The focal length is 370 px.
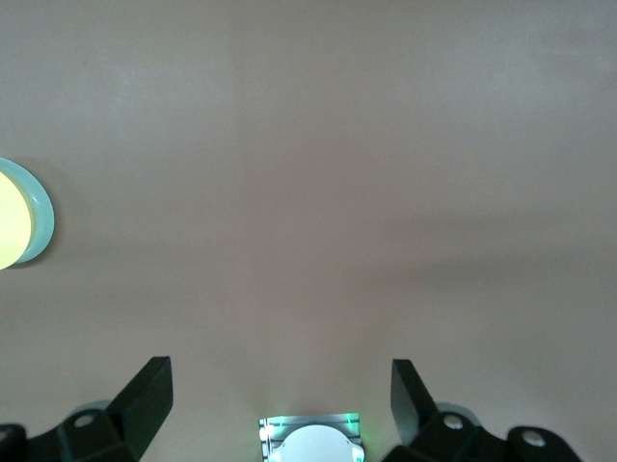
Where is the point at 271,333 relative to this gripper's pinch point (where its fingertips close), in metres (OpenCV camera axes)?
(-0.061, 0.123, 0.509)

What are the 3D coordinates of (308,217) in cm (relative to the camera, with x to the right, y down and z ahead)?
(-0.3, -2.6, 61.9)

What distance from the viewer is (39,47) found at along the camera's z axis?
550 mm

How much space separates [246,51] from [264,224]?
267 millimetres

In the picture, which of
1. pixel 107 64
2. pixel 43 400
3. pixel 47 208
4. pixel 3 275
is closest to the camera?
pixel 107 64

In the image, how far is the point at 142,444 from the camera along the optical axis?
123 millimetres

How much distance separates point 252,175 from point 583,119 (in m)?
0.532

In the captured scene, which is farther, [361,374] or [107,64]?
[361,374]

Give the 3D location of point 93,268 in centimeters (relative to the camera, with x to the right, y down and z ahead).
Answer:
(-37.6, 6.1, 63.9)

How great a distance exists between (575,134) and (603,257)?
22.5cm

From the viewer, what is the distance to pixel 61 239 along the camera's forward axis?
626 millimetres

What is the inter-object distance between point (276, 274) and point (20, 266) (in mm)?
441

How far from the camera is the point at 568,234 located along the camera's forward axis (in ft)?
2.067

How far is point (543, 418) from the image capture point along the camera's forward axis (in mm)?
725

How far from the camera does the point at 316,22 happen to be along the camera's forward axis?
1.784 ft

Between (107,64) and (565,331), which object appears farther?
(565,331)

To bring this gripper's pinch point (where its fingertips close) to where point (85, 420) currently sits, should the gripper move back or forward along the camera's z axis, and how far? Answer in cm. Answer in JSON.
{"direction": "back", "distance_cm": 6.0}

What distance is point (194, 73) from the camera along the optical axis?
1.835 feet

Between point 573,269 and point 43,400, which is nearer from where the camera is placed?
point 573,269

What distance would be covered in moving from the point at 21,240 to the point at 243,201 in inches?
13.62

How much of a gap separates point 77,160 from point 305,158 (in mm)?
364

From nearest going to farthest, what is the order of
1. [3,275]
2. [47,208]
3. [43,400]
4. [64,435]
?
[64,435] < [47,208] < [3,275] < [43,400]

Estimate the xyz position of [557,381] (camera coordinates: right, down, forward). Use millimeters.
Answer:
(470, 285, 704)

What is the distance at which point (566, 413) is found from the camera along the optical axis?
2.373 ft

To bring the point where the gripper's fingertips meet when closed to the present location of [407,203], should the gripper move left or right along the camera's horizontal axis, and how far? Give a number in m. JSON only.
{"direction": "right", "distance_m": 0.169}

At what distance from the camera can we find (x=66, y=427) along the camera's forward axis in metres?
0.103

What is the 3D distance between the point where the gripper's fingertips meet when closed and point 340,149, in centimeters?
47.1
